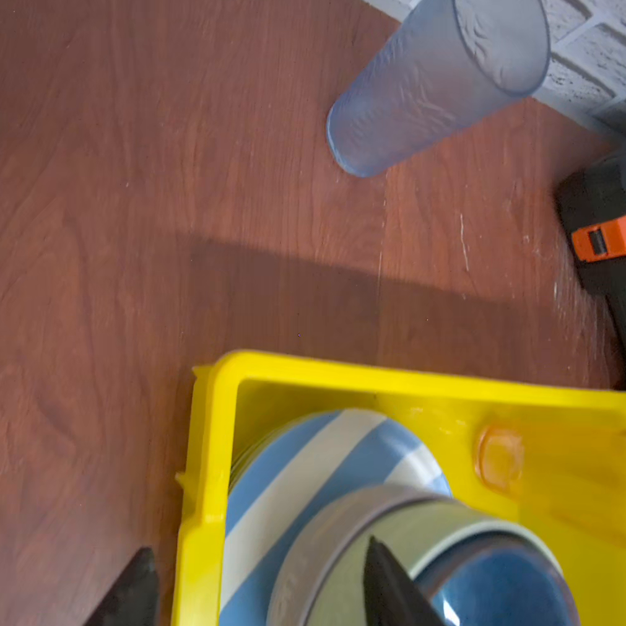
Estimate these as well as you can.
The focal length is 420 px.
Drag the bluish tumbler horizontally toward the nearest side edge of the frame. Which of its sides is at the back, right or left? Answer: Left
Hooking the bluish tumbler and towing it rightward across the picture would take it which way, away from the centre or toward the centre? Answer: Away from the centre
